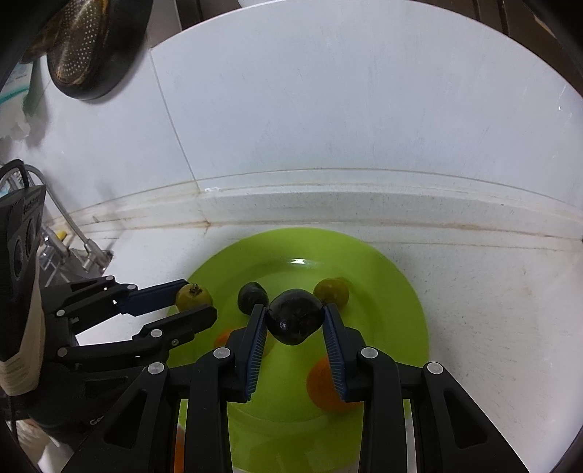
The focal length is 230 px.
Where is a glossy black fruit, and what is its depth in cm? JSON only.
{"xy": [294, 314], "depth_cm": 10.7}
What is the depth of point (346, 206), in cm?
23.8
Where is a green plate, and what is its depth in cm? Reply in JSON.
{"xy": [276, 432], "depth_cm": 11.5}
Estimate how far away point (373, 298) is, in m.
0.17
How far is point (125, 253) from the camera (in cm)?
28.6
